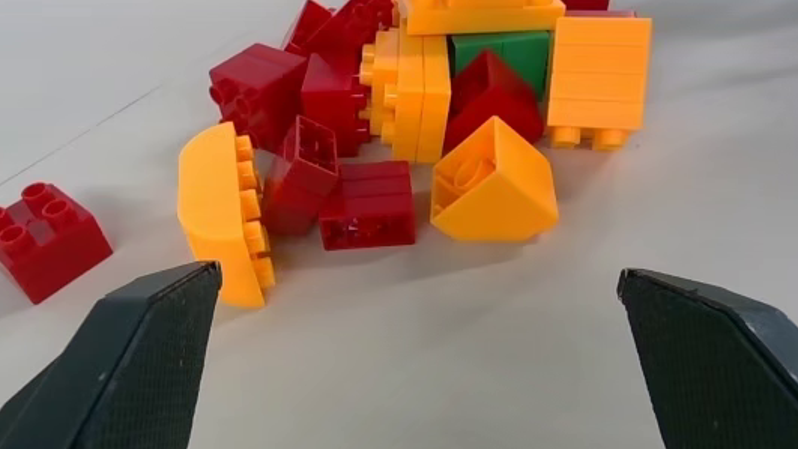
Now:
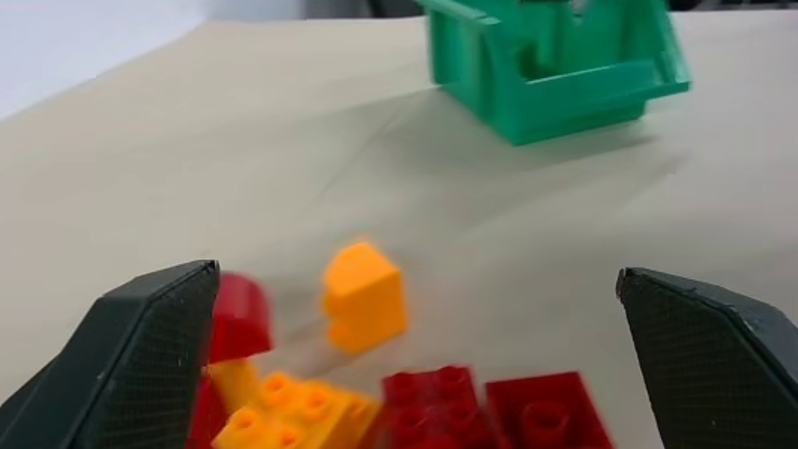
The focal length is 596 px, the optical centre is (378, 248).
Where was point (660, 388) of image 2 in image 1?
on the gripper
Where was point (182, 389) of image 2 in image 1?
on the gripper
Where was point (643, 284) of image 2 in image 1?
on the gripper
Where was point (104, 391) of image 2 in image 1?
on the gripper
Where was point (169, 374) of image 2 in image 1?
on the gripper
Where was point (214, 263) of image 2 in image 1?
on the gripper
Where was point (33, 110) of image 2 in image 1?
out of view
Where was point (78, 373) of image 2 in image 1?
on the gripper
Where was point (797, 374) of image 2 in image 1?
on the gripper
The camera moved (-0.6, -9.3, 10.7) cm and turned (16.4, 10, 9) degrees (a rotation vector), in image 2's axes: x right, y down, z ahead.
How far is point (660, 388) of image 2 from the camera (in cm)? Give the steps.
In image 1: it moves with the camera, so can't triangulate
Depth: about 8.8 cm
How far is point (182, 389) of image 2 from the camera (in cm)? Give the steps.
In image 1: it moves with the camera, so can't triangulate
Depth: about 8.2 cm
